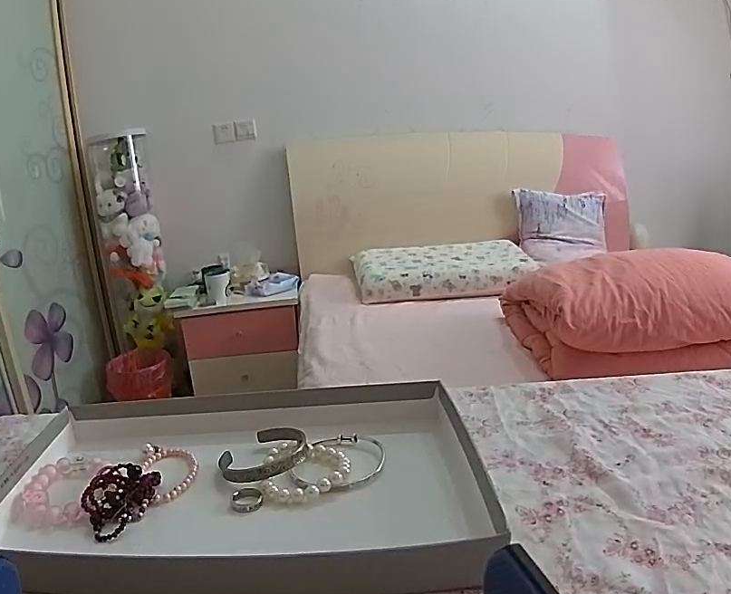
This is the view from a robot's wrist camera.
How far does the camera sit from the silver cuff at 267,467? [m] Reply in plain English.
Looking through the camera, the silver cuff at 267,467 is about 0.37 m away.

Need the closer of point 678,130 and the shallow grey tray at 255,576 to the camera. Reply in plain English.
Between point 678,130 and the shallow grey tray at 255,576, the one closer to the camera is the shallow grey tray at 255,576.

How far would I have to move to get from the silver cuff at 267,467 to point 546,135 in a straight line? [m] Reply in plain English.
As the crow flies, the silver cuff at 267,467 to point 546,135 is 2.29 m.

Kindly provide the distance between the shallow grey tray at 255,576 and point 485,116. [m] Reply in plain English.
Measured point to point, the shallow grey tray at 255,576 and point 485,116 are 2.35 m apart.

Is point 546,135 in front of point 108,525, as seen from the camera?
No

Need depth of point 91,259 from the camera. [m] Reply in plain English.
The camera depth at point 91,259 is 2.24 m.

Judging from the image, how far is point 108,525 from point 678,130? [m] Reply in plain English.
Straight-line distance, point 108,525 to point 678,130: 2.92 m.

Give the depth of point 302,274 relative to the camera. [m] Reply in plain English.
From the viewpoint of this photo, point 302,274 is 2.31 m away.

